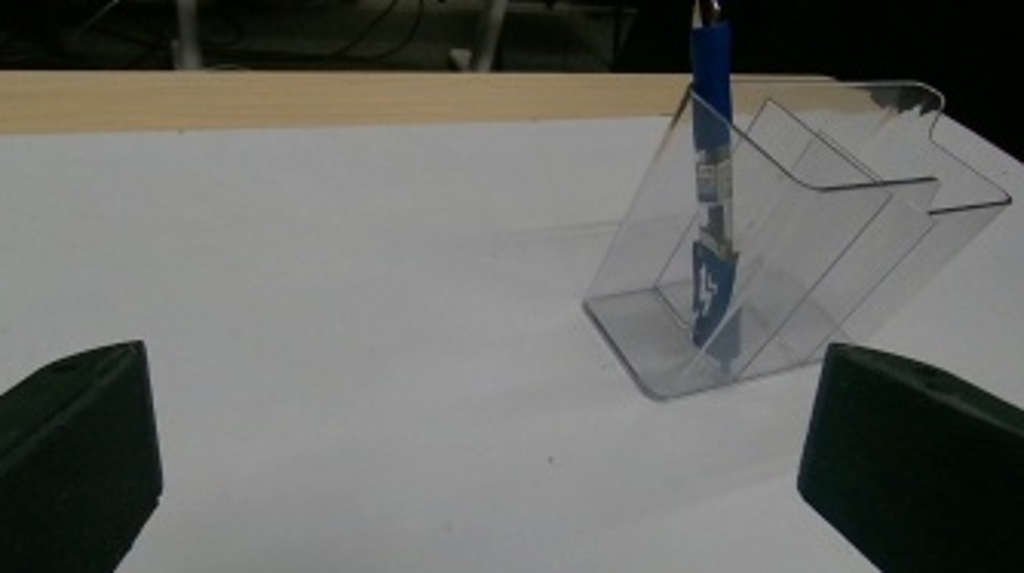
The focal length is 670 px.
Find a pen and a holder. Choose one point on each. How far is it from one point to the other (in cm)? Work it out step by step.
Pen: pixel (712, 35), depth ≈ 20.9 cm
Holder: pixel (856, 206), depth ≈ 20.3 cm
Offset across the image ≈ 7.0 cm
Depth offset = 20.9 - 20.3 = 0.6 cm
Distance = √(offset across the image² + depth offset²) = √(7.0² + 0.6²) = 7.0 cm
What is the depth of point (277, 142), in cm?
33.2
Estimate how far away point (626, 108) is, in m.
0.474
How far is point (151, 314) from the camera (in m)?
0.244
